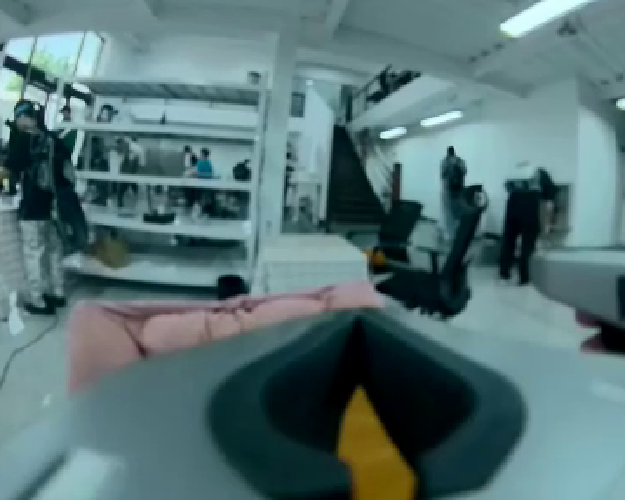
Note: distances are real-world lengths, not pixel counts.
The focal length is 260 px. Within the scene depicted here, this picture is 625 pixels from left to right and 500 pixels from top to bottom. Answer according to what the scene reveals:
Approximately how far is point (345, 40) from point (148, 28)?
222.1 centimetres

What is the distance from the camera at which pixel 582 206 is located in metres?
2.39

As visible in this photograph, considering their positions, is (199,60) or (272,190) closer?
(272,190)

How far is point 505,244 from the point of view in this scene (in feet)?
8.38

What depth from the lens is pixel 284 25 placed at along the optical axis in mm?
2084

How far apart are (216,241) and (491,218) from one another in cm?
405.3

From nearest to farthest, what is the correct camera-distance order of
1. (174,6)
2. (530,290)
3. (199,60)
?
(174,6) → (530,290) → (199,60)

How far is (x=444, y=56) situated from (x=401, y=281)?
2.85 m

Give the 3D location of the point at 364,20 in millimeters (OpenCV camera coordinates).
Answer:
(475, -2337, 1991)

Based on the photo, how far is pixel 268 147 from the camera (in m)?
2.43

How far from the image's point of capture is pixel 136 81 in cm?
171.6

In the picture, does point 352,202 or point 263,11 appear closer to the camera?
point 263,11

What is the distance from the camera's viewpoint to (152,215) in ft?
6.94

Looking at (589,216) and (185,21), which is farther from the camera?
(589,216)

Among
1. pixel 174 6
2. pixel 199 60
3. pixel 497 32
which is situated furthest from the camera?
pixel 199 60

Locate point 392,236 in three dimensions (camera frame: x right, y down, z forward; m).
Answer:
(0.680, -0.104, 2.189)

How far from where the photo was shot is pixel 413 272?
1.66 metres

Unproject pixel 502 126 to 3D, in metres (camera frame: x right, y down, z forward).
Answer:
(3.031, -1.857, 3.195)

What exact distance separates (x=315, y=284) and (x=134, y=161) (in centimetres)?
185.4

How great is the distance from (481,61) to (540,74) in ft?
3.44

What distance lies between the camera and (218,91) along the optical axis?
6.480 ft

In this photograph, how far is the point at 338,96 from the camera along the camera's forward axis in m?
6.25

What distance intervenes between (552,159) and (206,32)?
15.259 ft
